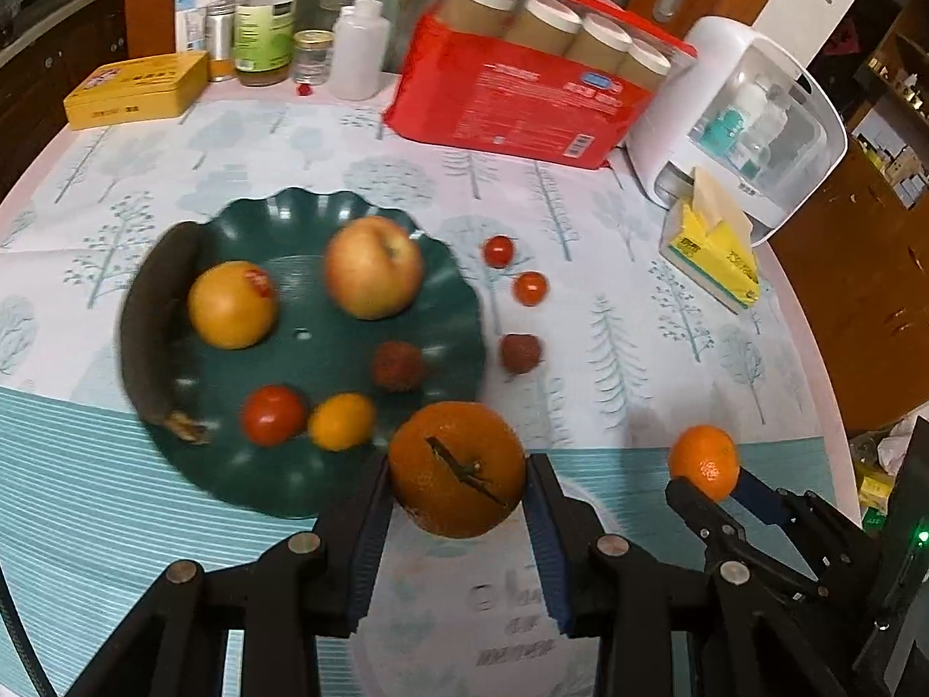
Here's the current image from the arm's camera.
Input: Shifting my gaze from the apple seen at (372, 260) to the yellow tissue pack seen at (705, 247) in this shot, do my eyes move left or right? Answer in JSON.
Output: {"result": "right"}
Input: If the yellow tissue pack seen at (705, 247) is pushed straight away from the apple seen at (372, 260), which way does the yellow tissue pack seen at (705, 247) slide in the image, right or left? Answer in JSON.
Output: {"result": "right"}
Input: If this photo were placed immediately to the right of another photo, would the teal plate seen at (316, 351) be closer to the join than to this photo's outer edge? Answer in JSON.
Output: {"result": "yes"}
